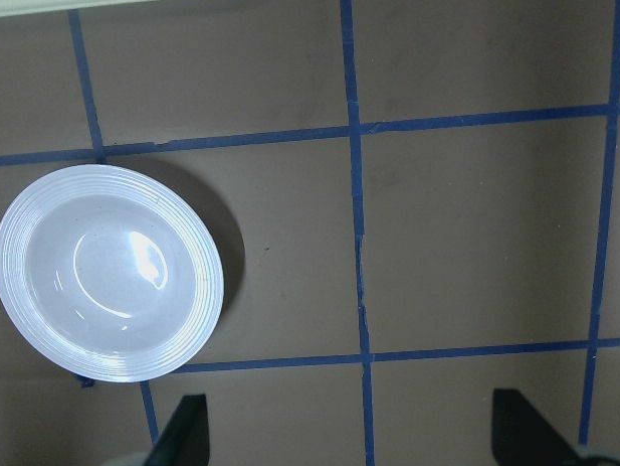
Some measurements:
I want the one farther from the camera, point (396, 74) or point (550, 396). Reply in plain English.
Point (550, 396), I'd say.

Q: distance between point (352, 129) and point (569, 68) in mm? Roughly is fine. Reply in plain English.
That's roughly 200 mm.

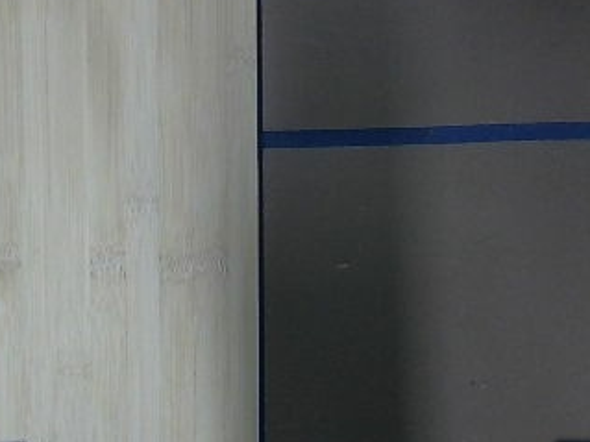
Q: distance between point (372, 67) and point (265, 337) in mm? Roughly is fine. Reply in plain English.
That's roughly 166 mm.

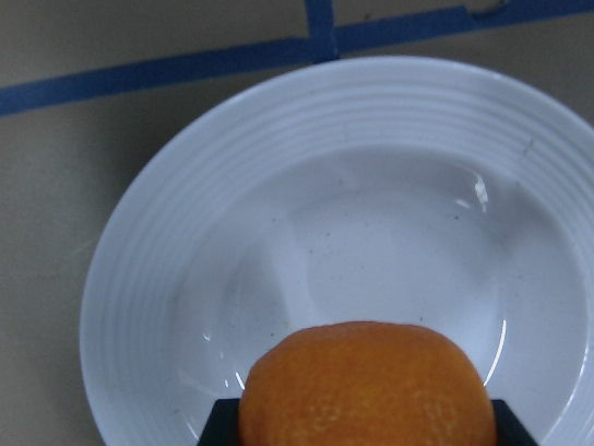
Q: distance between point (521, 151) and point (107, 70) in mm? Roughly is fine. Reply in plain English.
That's roughly 152 mm.

